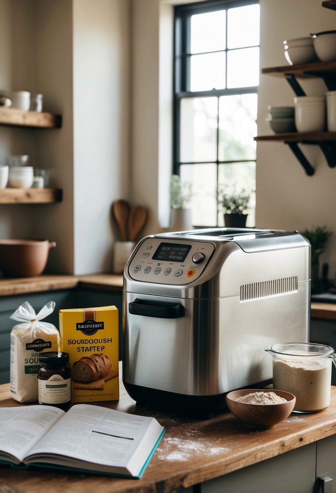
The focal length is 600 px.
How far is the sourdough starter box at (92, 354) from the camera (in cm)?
138.0
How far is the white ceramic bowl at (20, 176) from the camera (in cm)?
329.7
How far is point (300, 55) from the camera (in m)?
2.68
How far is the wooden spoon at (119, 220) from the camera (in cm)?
375.2
